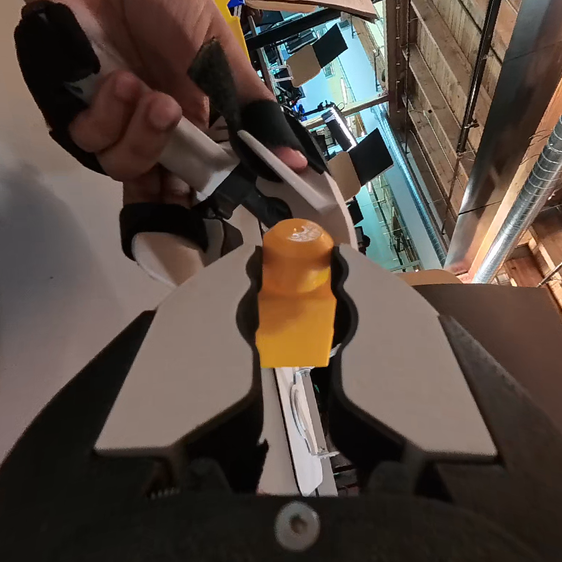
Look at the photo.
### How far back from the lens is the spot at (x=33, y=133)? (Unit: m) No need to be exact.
roughly 0.23 metres

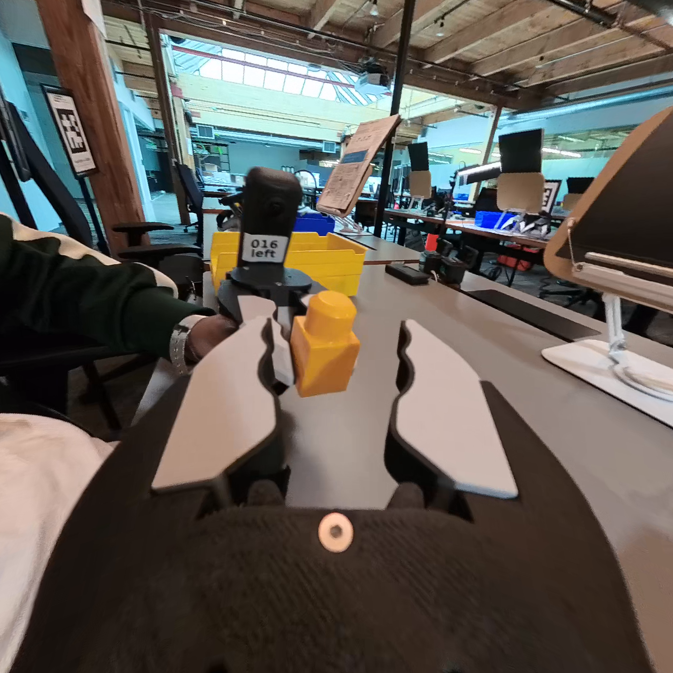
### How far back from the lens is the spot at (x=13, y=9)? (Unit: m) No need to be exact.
roughly 3.66 metres

